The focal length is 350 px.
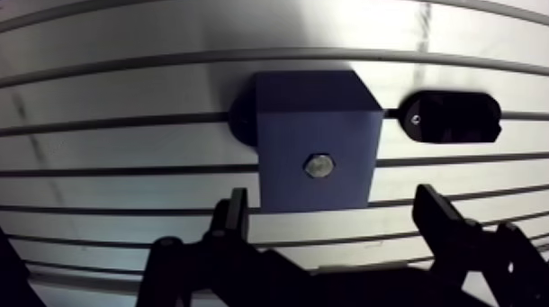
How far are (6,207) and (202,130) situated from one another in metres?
0.277

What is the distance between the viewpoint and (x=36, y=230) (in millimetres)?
334

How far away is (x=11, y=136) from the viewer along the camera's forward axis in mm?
264

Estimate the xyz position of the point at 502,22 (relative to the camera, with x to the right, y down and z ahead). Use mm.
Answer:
(192, -110, 229)

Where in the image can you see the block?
[310,127]

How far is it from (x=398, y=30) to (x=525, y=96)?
0.158 m

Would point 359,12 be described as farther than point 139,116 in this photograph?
No

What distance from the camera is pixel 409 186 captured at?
31.9 centimetres

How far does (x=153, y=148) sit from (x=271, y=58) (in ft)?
0.408

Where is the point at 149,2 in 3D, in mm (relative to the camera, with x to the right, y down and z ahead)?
(-87, -106, 215)

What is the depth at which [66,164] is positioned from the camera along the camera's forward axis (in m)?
0.285

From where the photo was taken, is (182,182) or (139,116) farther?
(182,182)

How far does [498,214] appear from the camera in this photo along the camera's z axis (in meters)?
0.355

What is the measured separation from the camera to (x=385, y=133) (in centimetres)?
28.4

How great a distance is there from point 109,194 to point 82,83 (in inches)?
4.59

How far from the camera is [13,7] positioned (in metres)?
0.201

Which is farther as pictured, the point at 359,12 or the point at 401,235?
the point at 401,235

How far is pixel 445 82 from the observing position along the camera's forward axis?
25.9cm
